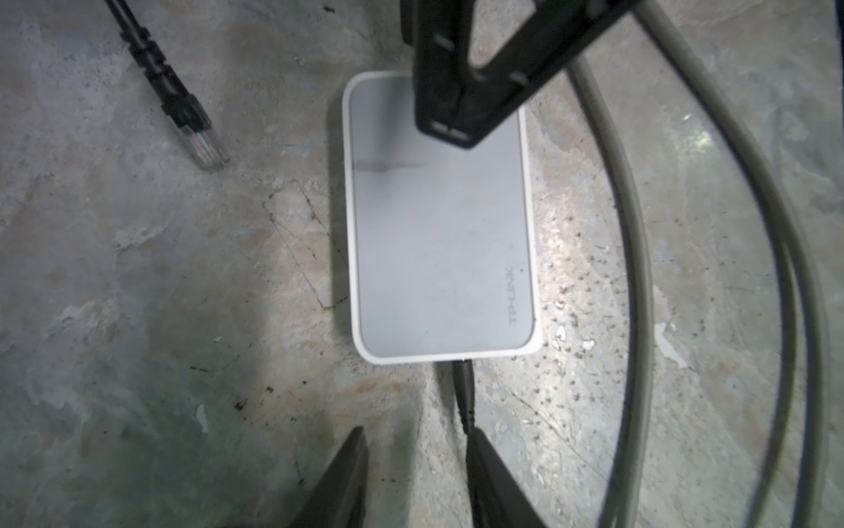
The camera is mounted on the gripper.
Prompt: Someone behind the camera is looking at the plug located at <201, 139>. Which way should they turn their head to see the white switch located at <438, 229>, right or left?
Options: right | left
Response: right

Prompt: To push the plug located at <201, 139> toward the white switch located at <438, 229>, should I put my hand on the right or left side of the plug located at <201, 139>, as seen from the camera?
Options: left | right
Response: left

